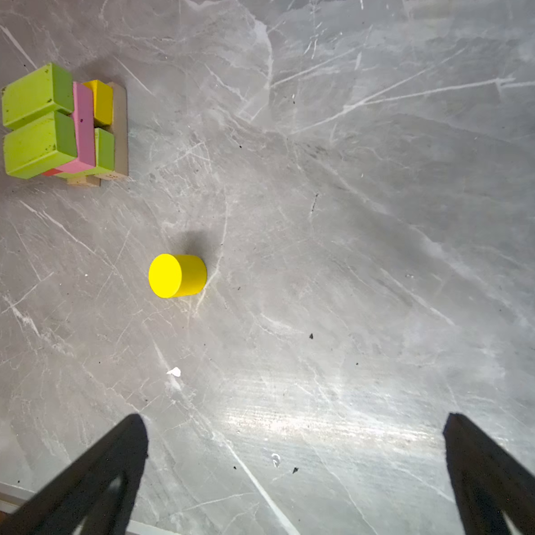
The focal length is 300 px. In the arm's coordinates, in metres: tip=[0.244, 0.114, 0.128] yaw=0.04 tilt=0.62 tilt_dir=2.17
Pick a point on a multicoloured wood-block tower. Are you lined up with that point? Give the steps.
Multicoloured wood-block tower: pixel (59, 126)
Going straight down, the gripper lands at: (352, 345)
Gap right in the image ≈ -0.201 m
Gap up in the image ≈ 0.147 m
Image right, in the arm's axes = (cos(yaw), sin(yaw)) = (cos(0.04), sin(0.04)) = (0.999, 0.040)
Image up, in the arm's axes = (-sin(yaw), cos(yaw)) = (-0.040, 0.999)
Move = gap right * image right + gap up * image up = -0.201 * (0.999, 0.040) + 0.147 * (-0.040, 0.999) = (-0.207, 0.139) m
New position = tip + move = (0.244, 0.114) + (-0.207, 0.139) = (0.037, 0.253) m
Length of the move = sqrt((-0.207)^2 + 0.139^2) = 0.249 m
Lined up (within 0.02 m)? 0.249 >= 0.02, so no
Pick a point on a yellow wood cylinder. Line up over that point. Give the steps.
Yellow wood cylinder: pixel (177, 275)
Going straight down, the gripper lands at: (352, 345)
Gap right in the image ≈ -0.116 m
Gap up in the image ≈ 0.045 m
Image right, in the arm's axes = (cos(yaw), sin(yaw)) = (cos(0.04), sin(0.04)) = (0.999, 0.040)
Image up, in the arm's axes = (-sin(yaw), cos(yaw)) = (-0.040, 0.999)
Move = gap right * image right + gap up * image up = -0.116 * (0.999, 0.040) + 0.045 * (-0.040, 0.999) = (-0.118, 0.040) m
New position = tip + move = (0.244, 0.114) + (-0.118, 0.040) = (0.126, 0.154) m
Length of the move = sqrt((-0.118)^2 + 0.040^2) = 0.125 m
Lined up to begin with (within 0.02 m)? 0.125 >= 0.02, so no
